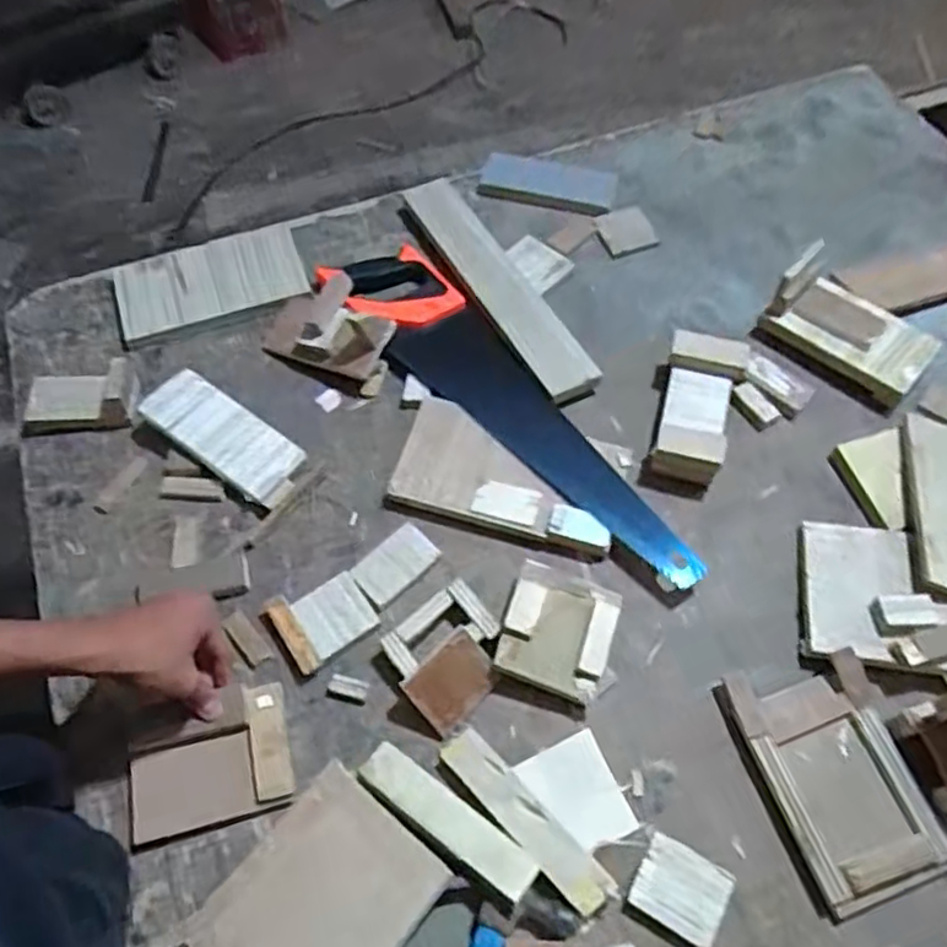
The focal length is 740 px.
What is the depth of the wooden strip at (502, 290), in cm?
85.2
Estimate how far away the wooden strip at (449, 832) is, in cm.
56.7
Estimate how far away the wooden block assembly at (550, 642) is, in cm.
64.1
